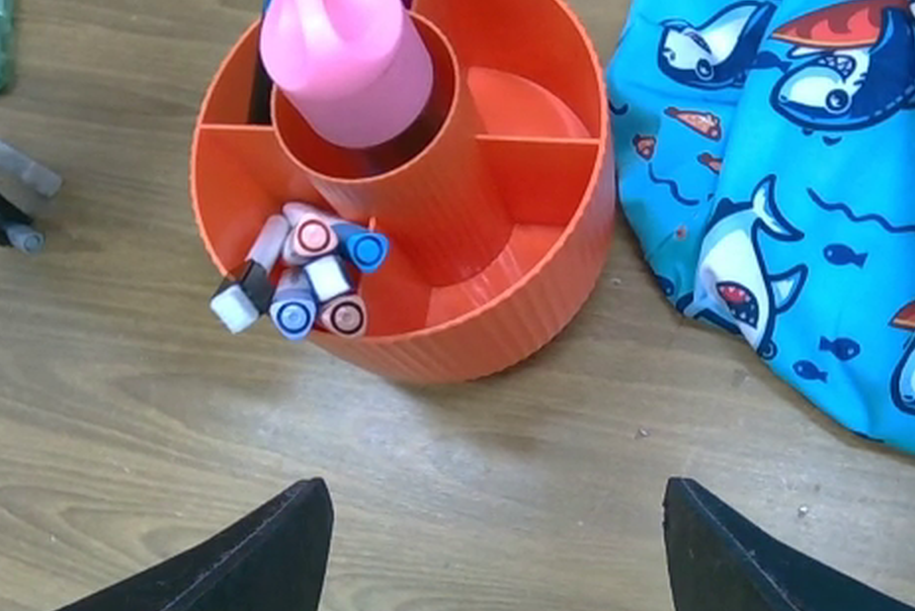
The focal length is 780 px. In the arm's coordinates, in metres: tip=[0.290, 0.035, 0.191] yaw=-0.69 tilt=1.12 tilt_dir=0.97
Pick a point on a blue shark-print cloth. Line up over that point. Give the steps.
Blue shark-print cloth: pixel (882, 123)
Where the gripper would land: (586, 546)
Gap right in the picture ≈ 0.124 m
Gap up in the picture ≈ 0.157 m
Picture right, in the arm's axes = (cos(yaw), sin(yaw)) = (cos(-0.69), sin(-0.69)) = (0.771, -0.637)
Picture up, in the arm's axes = (-sin(yaw), cos(yaw)) = (0.637, 0.771)
Move = gap right · picture right + gap up · picture up = 0.124 · (0.771, -0.637) + 0.157 · (0.637, 0.771) = (0.196, 0.042) m
Goal = tip + move = (0.290, 0.035) + (0.196, 0.042) = (0.486, 0.077) m
Distance to move = √(0.196² + 0.042²) = 0.200 m
Lined up before moving (within 0.02 m)? 0.200 ≥ 0.02, so no
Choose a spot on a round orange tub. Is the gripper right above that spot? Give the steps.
Round orange tub: pixel (495, 218)
Where the gripper would land: (586, 546)
Gap right in the picture ≈ -0.025 m
Gap up in the picture ≈ 0.120 m
Picture right, in the arm's axes = (cos(yaw), sin(yaw)) = (cos(-0.69), sin(-0.69)) = (0.771, -0.637)
Picture up, in the arm's axes = (-sin(yaw), cos(yaw)) = (0.637, 0.771)
Move = gap right · picture right + gap up · picture up = -0.025 · (0.771, -0.637) + 0.120 · (0.637, 0.771) = (0.057, 0.108) m
Goal = tip + move = (0.290, 0.035) + (0.057, 0.108) = (0.347, 0.143) m
Distance to move = √(0.057² + 0.108²) = 0.122 m
Lined up (within 0.02 m)? 0.122 ≥ 0.02, so no
